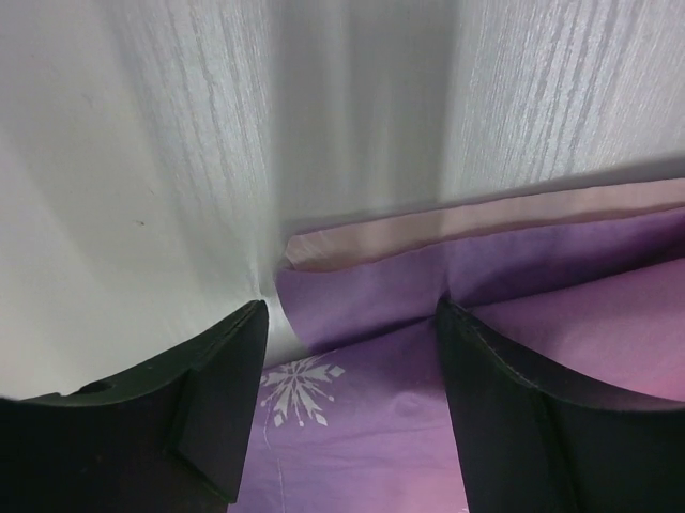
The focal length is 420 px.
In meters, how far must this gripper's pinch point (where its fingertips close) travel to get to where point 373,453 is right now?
0.091

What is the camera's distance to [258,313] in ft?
0.437

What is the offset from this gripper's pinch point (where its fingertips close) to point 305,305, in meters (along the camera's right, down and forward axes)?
(-0.015, -0.003, -0.012)

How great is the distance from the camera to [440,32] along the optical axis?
0.087m

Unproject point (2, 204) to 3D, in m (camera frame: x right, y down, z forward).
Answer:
(-0.104, -0.016, 0.125)

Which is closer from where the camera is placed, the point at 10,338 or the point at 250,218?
the point at 250,218

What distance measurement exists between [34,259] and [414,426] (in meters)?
0.149

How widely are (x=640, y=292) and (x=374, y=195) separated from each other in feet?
0.259

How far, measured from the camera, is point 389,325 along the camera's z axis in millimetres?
145

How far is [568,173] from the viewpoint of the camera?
0.105 meters

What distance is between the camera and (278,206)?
0.390 feet

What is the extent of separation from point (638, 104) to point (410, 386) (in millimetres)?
103

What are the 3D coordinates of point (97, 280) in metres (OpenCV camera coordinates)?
(-0.086, 0.008, 0.143)

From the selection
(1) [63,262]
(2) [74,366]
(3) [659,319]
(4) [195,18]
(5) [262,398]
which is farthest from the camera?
(2) [74,366]

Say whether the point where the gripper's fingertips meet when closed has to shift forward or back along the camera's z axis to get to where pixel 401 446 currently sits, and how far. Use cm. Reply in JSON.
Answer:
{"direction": "forward", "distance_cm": 4.0}

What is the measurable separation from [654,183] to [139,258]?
0.150m

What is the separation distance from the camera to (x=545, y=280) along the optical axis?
129 millimetres

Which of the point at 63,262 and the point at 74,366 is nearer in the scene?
the point at 63,262

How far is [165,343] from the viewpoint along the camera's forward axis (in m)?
0.163

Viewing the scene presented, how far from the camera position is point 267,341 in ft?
0.498

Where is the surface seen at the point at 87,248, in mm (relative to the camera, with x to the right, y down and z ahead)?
(-84, -3, 134)

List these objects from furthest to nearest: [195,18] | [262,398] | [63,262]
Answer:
[262,398] → [63,262] → [195,18]

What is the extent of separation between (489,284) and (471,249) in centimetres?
1.7

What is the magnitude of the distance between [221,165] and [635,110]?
0.332ft

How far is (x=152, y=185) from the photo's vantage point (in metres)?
0.117

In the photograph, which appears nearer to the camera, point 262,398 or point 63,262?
point 63,262

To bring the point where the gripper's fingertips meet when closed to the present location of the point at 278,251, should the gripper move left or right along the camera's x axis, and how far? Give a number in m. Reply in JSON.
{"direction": "left", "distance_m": 0.022}
